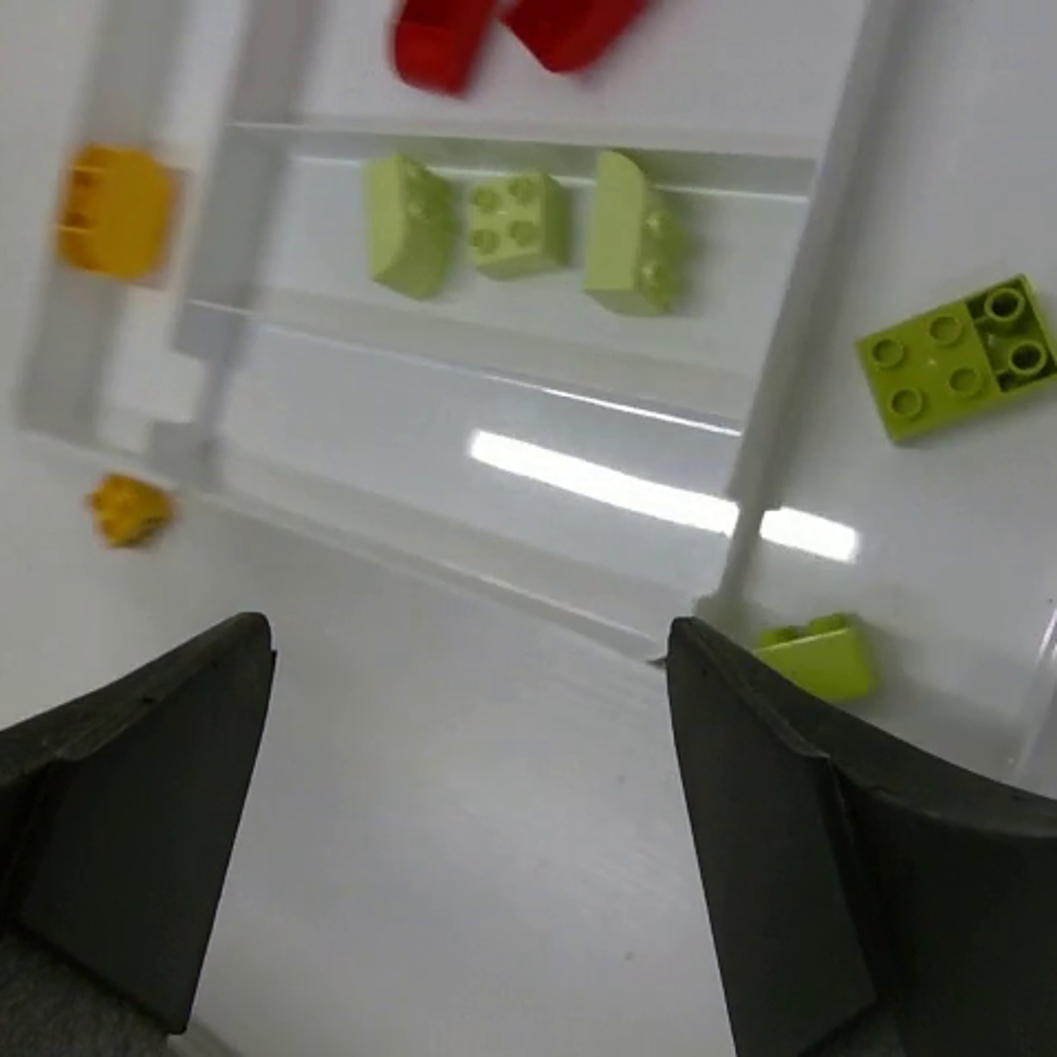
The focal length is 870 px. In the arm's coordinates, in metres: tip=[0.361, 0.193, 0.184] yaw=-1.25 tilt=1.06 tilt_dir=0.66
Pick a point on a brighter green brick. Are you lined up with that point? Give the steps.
Brighter green brick: at (408, 199)
Spot straight below the gripper: (734, 621)
Offset right in the picture ≈ -0.111 m
Offset up in the picture ≈ 0.159 m
Picture right, in the arm's axes = (cos(yaw), sin(yaw)) = (cos(-1.25), sin(-1.25)) = (0.315, -0.949)
Picture up, in the arm's axes = (-sin(yaw), cos(yaw)) = (0.949, 0.315)
Move = offset right × picture right + offset up × picture up = -0.111 × (0.315, -0.949) + 0.159 × (0.949, 0.315) = (0.116, 0.155) m
New position = tip + move = (0.361, 0.193) + (0.116, 0.155) = (0.477, 0.348) m
Distance to move = √(0.116² + 0.155²) = 0.194 m
Lined up (within 0.02 m)? 0.194 ≥ 0.02, so no
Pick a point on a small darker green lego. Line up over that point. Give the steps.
Small darker green lego: at (824, 659)
Spot straight below the gripper: (734, 621)
Offset right in the picture ≈ 0.035 m
Offset up in the picture ≈ -0.009 m
Picture right, in the arm's axes = (cos(yaw), sin(yaw)) = (cos(-1.25), sin(-1.25)) = (0.315, -0.949)
Picture up, in the arm's axes = (-sin(yaw), cos(yaw)) = (0.949, 0.315)
Move = offset right × picture right + offset up × picture up = 0.035 × (0.315, -0.949) + (-0.009) × (0.949, 0.315) = (0.002, -0.036) m
New position = tip + move = (0.361, 0.193) + (0.002, -0.036) = (0.363, 0.157) m
Distance to move = √(0.002² + (-0.036)²) = 0.036 m
Lined up before moving (within 0.02 m)? 0.036 ≥ 0.02, so no
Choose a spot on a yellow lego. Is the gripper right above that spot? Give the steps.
Yellow lego: at (120, 192)
Spot straight below the gripper: (734, 621)
Offset right in the picture ≈ -0.280 m
Offset up in the picture ≈ 0.203 m
Picture right, in the arm's axes = (cos(yaw), sin(yaw)) = (cos(-1.25), sin(-1.25)) = (0.315, -0.949)
Picture up, in the arm's axes = (-sin(yaw), cos(yaw)) = (0.949, 0.315)
Move = offset right × picture right + offset up × picture up = -0.280 × (0.315, -0.949) + 0.203 × (0.949, 0.315) = (0.104, 0.330) m
New position = tip + move = (0.361, 0.193) + (0.104, 0.330) = (0.465, 0.523) m
Distance to move = √(0.104² + 0.330²) = 0.346 m
Lined up (within 0.02 m)? 0.346 ≥ 0.02, so no
